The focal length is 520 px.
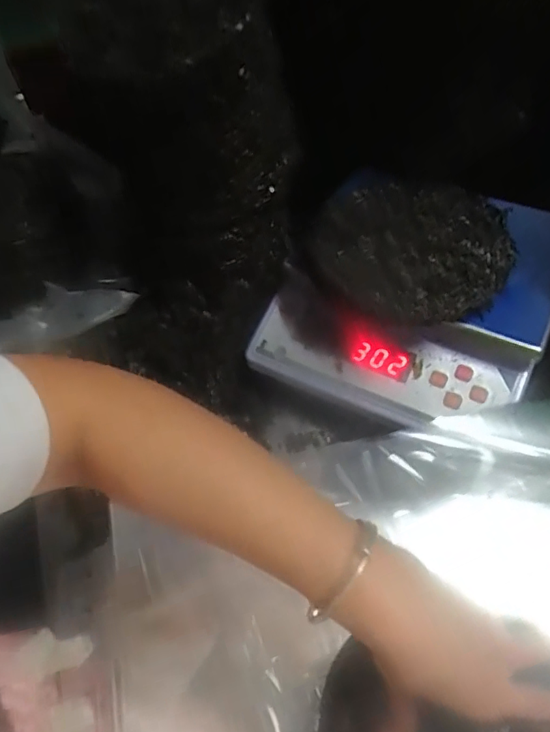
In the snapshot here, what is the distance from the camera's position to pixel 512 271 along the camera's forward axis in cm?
51.3

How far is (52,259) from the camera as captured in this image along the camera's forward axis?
2.216 feet

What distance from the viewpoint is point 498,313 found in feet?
1.659

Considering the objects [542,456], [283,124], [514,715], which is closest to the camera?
[514,715]

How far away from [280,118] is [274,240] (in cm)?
15.7

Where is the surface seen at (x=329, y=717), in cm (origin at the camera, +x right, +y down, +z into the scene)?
(3.4, 22.3, 33.1)

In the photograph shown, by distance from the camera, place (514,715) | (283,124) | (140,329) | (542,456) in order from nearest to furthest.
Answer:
(514,715), (542,456), (283,124), (140,329)

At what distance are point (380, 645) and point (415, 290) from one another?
329mm

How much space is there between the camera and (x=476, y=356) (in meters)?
0.523

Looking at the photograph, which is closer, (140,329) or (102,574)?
(102,574)

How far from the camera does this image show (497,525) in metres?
0.490

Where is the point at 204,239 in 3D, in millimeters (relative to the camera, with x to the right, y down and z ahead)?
(-88, -157, 648)

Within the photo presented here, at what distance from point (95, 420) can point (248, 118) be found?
0.408 m

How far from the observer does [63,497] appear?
0.531 m

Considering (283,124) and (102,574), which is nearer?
(102,574)

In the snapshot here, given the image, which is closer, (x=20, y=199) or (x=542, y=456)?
(x=542, y=456)

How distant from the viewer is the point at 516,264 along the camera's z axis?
516 mm

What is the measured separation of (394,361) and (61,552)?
0.379 m

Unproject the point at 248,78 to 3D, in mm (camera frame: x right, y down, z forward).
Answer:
(-26, -280, 506)

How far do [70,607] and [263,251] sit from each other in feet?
1.493

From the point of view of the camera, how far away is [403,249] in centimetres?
52.8

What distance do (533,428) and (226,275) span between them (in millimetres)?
397

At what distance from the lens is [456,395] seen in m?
0.516
